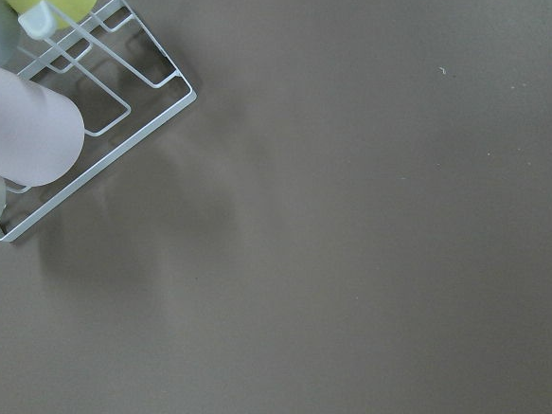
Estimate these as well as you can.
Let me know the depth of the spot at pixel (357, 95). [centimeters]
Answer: roughly 40.0 centimeters
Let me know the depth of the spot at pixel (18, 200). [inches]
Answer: roughly 16.7 inches
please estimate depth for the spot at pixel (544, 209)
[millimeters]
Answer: roughly 364 millimeters
